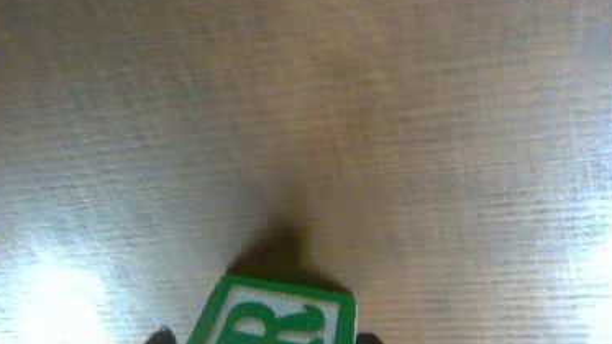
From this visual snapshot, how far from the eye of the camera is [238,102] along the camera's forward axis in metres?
0.098

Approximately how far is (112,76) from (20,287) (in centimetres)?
6.2

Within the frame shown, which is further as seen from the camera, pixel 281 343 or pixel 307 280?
pixel 307 280

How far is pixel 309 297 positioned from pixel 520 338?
0.045 metres

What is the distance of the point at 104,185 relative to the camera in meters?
0.109

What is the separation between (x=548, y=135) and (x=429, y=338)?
0.161 feet

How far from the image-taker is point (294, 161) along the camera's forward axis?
102 mm

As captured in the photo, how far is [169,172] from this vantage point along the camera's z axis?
10.6 centimetres

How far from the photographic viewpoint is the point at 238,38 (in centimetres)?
9.3

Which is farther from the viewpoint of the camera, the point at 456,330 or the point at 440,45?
the point at 456,330

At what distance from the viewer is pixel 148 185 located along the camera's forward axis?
10.8cm

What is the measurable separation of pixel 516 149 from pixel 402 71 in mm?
24

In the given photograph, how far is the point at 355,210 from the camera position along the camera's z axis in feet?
0.343

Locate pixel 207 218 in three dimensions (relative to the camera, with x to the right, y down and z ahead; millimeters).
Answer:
(-21, 10, 109)

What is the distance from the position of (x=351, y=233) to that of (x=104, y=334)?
0.222 ft

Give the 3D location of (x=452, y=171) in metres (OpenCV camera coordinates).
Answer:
(0.026, 0.000, 0.099)

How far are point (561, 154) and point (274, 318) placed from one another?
2.27 inches

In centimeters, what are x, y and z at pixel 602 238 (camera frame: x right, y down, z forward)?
(5.4, 1.2, 10.1)

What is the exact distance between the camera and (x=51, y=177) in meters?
0.110

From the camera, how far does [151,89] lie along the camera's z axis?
9.9cm
